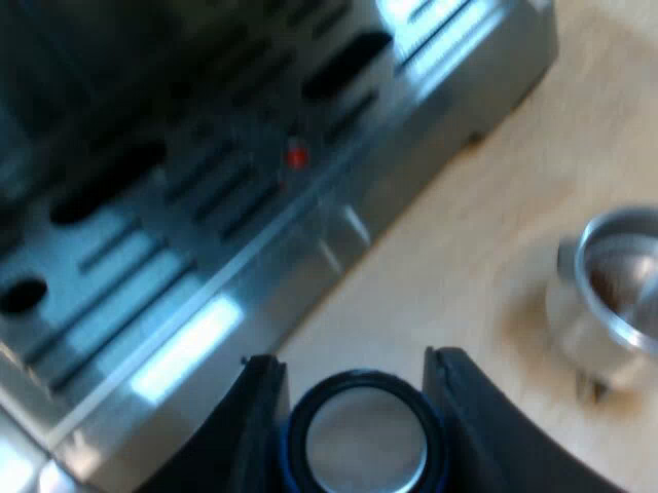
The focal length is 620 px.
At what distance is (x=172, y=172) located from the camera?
0.257m

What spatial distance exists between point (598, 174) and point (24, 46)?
26.0 centimetres

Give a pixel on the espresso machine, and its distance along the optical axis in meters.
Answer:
(484, 72), 0.283 meters

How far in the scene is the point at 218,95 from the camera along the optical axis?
278 mm

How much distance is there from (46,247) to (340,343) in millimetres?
124

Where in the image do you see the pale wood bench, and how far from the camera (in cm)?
(463, 236), 29.4 cm

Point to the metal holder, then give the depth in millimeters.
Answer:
(607, 298), 219 millimeters

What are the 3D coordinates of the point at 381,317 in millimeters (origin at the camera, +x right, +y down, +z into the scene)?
(20, 25, 275)

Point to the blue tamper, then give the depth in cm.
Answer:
(360, 445), 9.4 cm

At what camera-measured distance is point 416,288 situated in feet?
0.923

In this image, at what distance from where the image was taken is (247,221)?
9.44 inches

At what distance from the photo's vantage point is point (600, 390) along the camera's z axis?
250mm

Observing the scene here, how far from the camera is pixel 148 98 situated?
28.1 cm

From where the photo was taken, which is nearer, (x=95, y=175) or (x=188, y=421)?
(x=188, y=421)

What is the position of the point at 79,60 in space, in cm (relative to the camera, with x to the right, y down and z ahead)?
(-10.8, -8.5, 26.4)

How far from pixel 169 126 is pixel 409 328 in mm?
136

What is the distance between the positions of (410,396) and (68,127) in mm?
232

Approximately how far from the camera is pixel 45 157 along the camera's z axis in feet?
0.875

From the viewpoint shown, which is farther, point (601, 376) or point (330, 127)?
point (330, 127)

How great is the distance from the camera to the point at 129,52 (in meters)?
0.281

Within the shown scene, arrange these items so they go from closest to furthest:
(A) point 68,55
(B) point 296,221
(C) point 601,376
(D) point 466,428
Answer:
(D) point 466,428
(C) point 601,376
(B) point 296,221
(A) point 68,55
